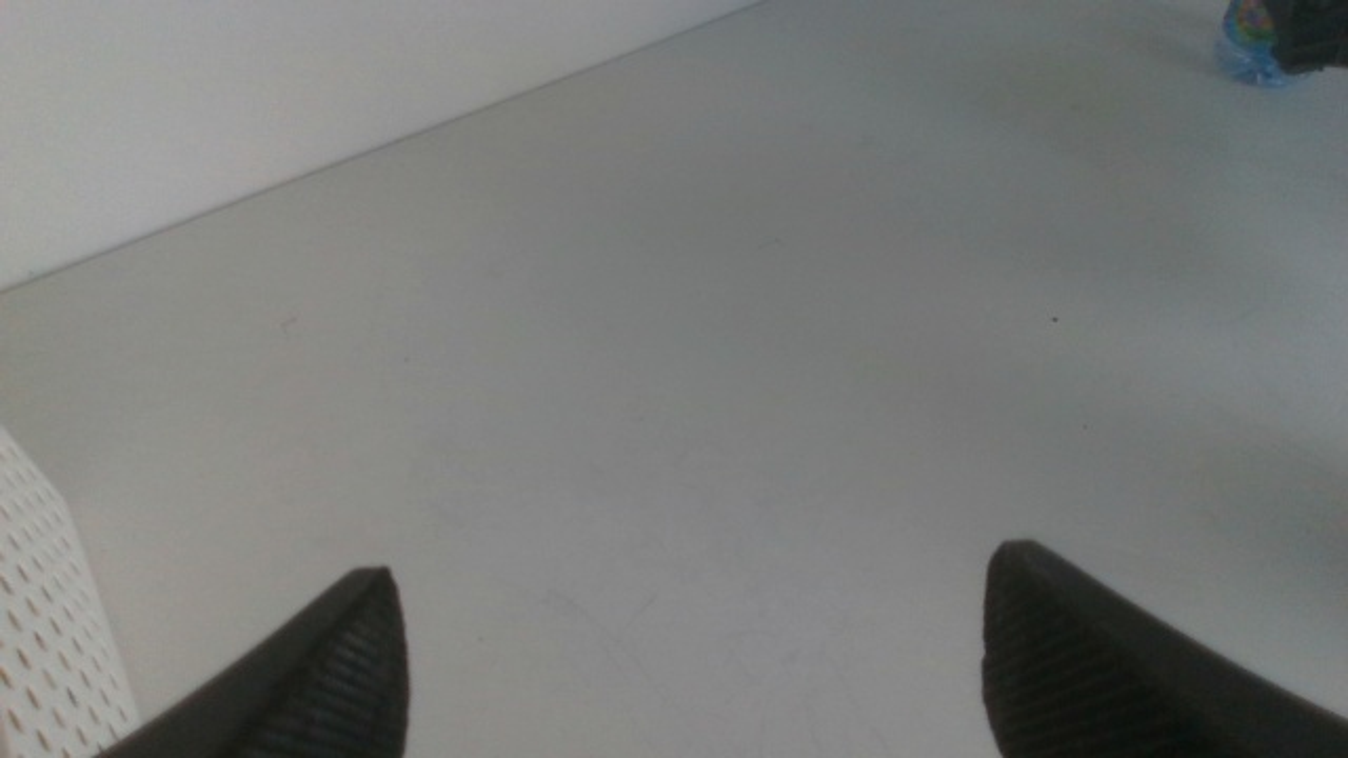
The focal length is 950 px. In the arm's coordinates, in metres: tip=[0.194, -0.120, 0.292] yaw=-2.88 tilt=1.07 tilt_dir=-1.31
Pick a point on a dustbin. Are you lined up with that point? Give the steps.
Dustbin: at (38, 613)
Going straight down, the gripper lands: below the picture
Offset right in the picture: about -0.249 m
Offset up in the picture: about 0.118 m
Picture right, in the arm's axes = (cos(yaw), sin(yaw)) = (cos(-2.88), sin(-2.88)) = (-0.966, -0.259)
Picture up, in the arm's axes = (-sin(yaw), cos(yaw)) = (0.259, -0.966)
Move = offset right * picture right + offset up * picture up = -0.249 * (-0.966, -0.259) + 0.118 * (0.259, -0.966) = (0.271, -0.049) m
Goal = tip + move = (0.194, -0.120) + (0.271, -0.049) = (0.465, -0.169) m
Distance to move = sqrt(0.271^2 + (-0.049)^2) = 0.275 m
Lined up (within 0.02 m)? 0.275 >= 0.02, so no
